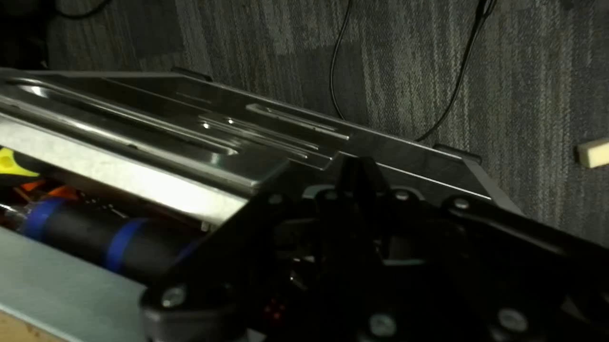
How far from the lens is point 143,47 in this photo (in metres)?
1.24

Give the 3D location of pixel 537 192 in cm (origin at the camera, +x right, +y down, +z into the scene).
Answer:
(67.7, 5.7, 102.3)

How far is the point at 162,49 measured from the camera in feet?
4.00

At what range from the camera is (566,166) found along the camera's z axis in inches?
38.93

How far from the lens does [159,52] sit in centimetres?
122.6

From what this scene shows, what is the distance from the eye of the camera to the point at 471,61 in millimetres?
1003

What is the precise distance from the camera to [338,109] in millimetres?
1103

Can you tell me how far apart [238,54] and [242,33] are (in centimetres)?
6.8

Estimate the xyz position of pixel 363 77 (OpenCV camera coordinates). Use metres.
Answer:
(0.173, -0.291, 1.062)

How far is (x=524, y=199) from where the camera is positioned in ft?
3.40

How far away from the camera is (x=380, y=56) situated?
1037mm

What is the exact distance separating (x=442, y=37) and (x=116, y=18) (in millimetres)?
1103

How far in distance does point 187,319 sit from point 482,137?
1.11 meters

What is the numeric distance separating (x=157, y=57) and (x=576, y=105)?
1.31 m

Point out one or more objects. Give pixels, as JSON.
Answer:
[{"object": "black-and-blue handle", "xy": [91, 238]}]
